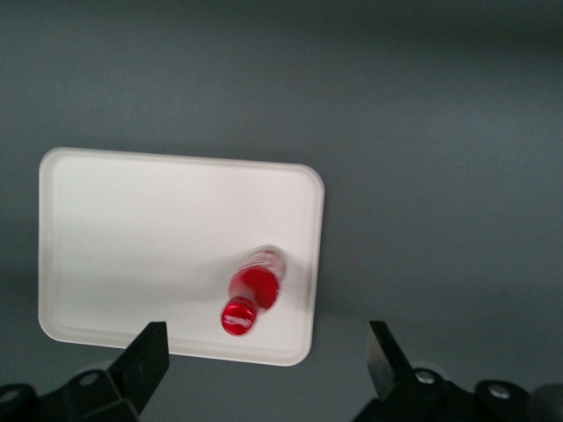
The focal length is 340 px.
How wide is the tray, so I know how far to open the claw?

255 millimeters

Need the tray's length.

365 millimeters

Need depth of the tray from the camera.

435 millimeters

